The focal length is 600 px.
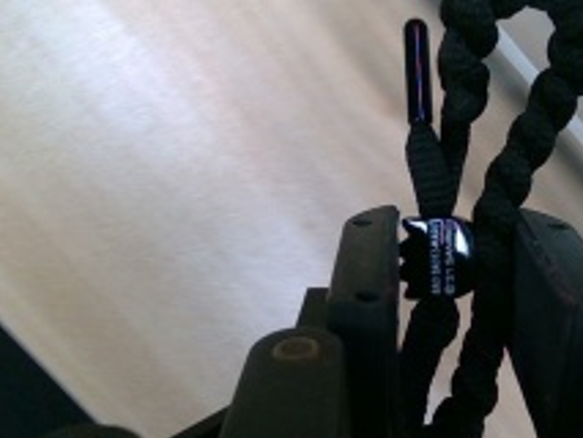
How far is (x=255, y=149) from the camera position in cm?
17.7

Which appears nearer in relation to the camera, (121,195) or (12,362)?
(121,195)

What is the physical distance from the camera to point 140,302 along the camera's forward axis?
0.192 meters

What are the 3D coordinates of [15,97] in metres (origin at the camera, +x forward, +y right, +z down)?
(0.190, -0.078, -0.035)

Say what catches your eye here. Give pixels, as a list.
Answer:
- black braided cord (524, 86)

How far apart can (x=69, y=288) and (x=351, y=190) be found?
0.300ft

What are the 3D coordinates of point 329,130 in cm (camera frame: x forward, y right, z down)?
(17.2, 1.2, -2.5)

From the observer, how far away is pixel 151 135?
183 millimetres

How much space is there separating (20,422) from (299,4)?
16.4 centimetres

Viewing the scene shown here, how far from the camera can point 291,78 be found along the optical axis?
172 mm

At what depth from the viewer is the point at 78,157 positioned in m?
0.189

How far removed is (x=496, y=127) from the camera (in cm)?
16.2

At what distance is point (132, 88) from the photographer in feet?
0.599

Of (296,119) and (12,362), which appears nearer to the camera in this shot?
(296,119)

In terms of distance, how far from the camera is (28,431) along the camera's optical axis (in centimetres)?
21.5

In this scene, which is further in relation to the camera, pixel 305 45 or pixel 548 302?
pixel 305 45

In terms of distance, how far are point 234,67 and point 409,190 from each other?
61 millimetres

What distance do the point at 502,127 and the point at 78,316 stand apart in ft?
0.459
